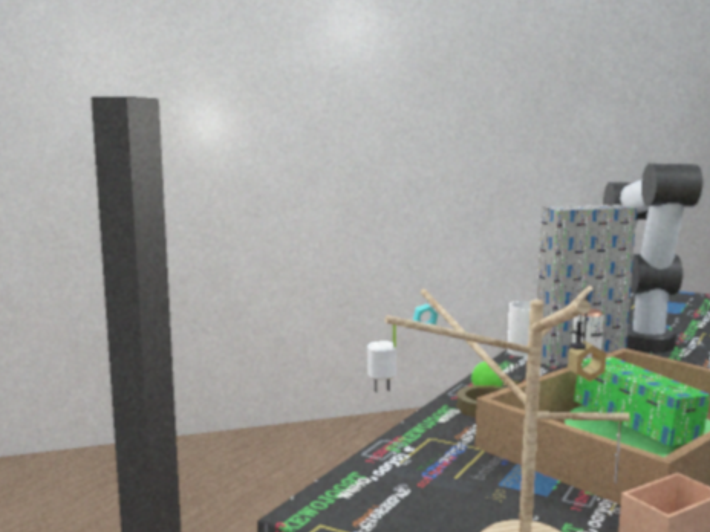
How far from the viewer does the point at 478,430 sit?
1071 millimetres

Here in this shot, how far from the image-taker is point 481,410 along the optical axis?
106.2cm

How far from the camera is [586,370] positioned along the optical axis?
0.856m

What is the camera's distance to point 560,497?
3.014 ft

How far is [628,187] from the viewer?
5.470 ft

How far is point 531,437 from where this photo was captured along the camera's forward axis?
0.763m

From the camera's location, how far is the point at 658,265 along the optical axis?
1531 mm

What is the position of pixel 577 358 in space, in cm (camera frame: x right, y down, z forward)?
(25.4, 10.6, 83.8)

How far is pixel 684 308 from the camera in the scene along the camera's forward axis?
1972 millimetres

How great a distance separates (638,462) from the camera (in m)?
0.869
